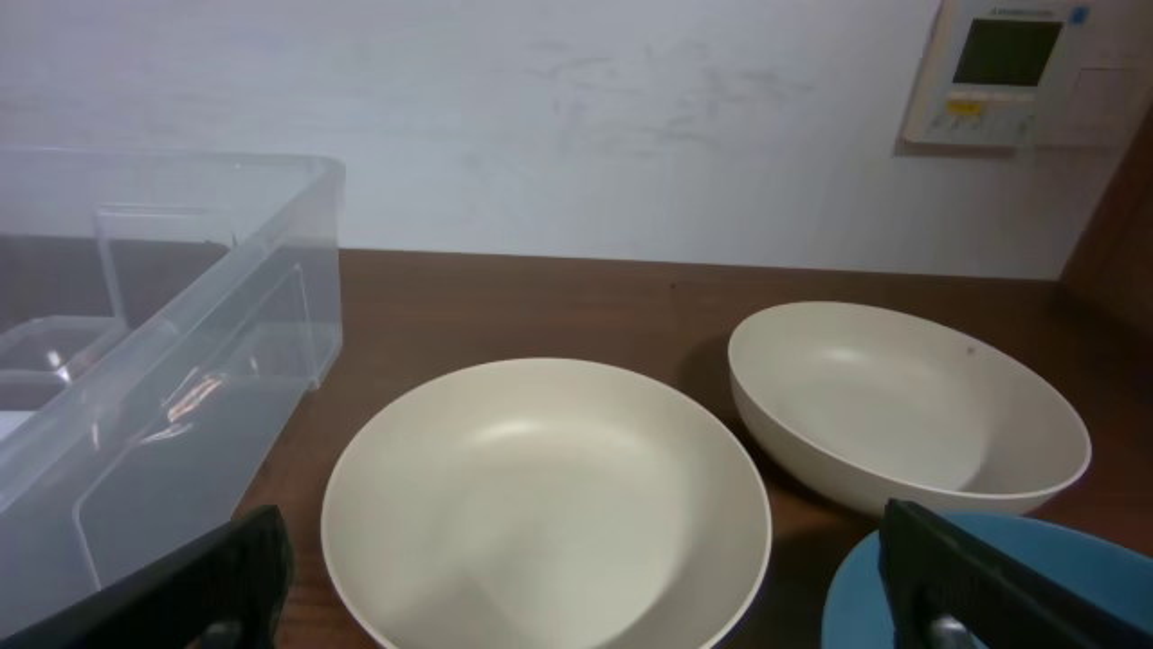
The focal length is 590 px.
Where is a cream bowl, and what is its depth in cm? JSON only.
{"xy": [546, 505], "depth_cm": 32.3}
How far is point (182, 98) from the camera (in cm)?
54.9
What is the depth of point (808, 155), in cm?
58.4
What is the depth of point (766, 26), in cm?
52.8
